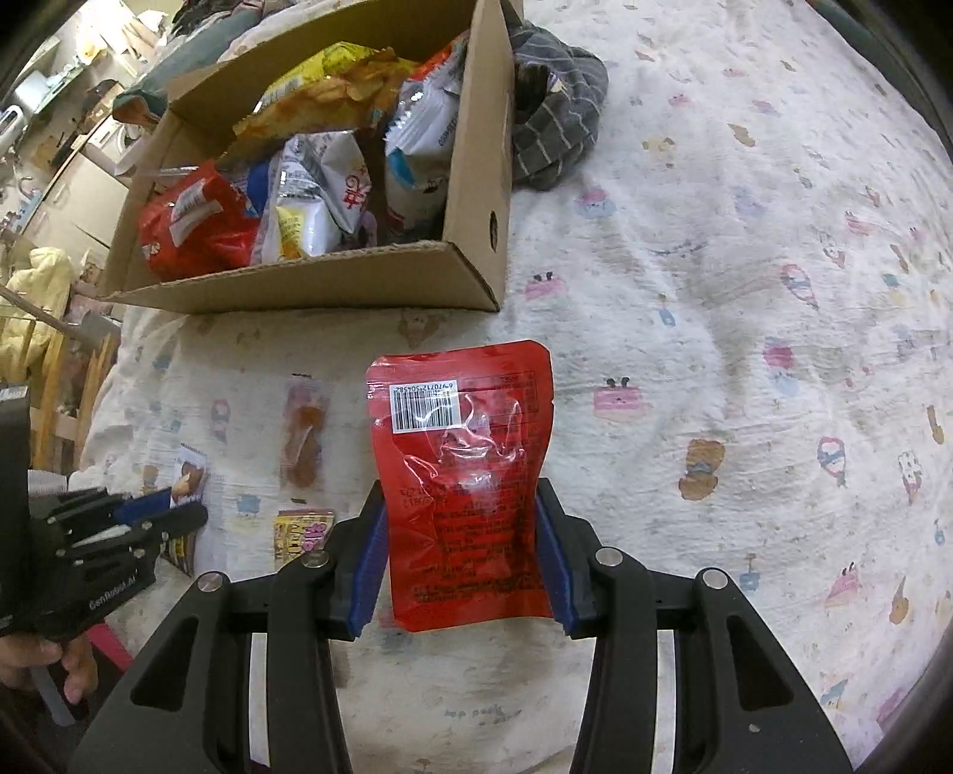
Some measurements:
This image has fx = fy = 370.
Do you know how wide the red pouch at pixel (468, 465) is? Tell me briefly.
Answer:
About 46 millimetres across.
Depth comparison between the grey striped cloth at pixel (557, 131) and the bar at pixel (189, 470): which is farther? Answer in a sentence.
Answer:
The bar is more distant.
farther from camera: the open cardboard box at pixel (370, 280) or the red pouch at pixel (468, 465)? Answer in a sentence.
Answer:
The open cardboard box sits farther back.
